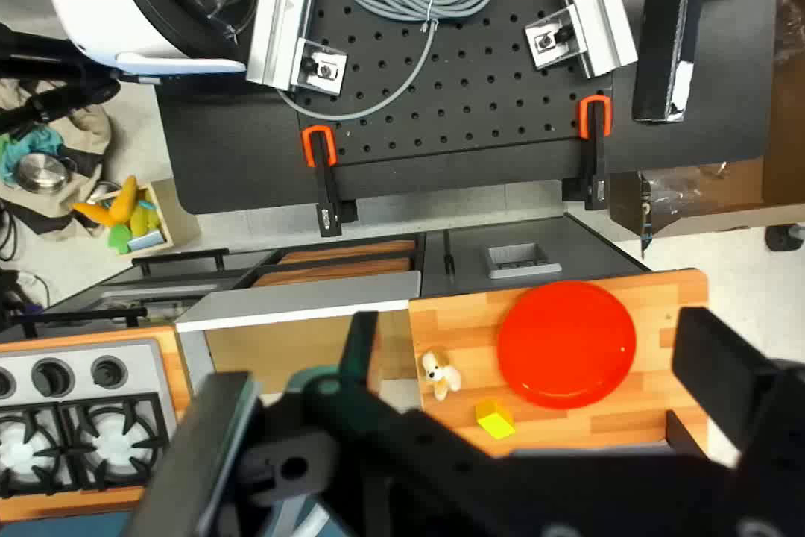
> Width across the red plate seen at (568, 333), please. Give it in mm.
180 millimeters
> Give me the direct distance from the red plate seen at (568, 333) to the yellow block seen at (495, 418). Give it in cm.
14.8 centimeters
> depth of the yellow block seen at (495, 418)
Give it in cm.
71.7 centimeters
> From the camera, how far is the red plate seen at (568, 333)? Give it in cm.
71.5 centimeters
